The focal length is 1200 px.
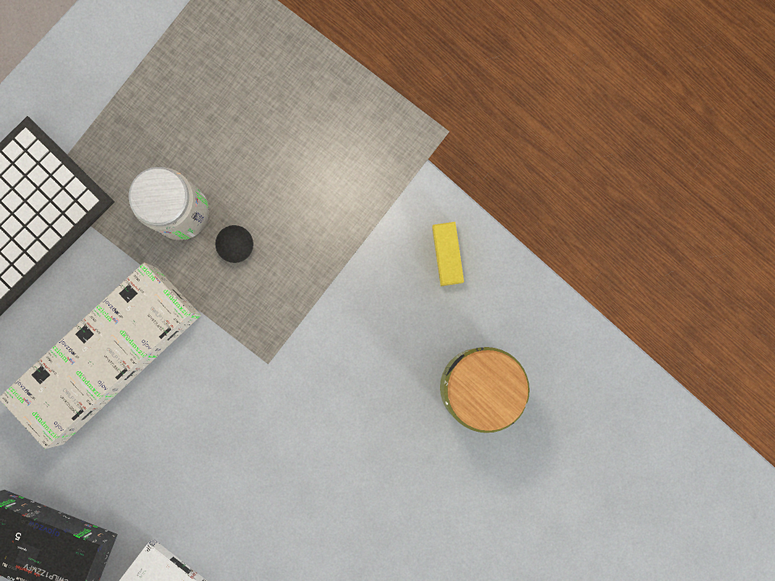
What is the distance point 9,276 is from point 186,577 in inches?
14.42

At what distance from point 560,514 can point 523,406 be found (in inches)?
7.08

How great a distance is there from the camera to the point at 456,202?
1.282 m

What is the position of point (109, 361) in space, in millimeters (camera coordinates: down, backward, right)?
(71, -1205, -280)

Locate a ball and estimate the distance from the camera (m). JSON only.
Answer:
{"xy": [234, 244], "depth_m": 1.239}

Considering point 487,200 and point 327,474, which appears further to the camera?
point 487,200

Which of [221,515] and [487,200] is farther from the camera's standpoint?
[487,200]

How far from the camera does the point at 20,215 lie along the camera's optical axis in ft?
4.151

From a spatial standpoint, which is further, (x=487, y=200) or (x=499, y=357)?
(x=487, y=200)

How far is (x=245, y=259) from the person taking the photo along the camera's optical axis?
1.258 m

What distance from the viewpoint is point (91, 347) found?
120.6 cm

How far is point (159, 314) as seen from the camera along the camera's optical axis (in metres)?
1.207

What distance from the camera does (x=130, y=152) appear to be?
50.61 inches

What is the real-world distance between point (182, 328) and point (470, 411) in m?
0.320

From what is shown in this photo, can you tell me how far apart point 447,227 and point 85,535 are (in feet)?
1.590

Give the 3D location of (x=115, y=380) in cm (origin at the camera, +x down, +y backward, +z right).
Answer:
(9.1, -120.4, -27.3)

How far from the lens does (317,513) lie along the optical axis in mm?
1264

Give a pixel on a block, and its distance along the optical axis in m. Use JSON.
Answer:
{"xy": [447, 253], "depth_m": 1.251}

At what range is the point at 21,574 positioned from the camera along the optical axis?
3.893 feet
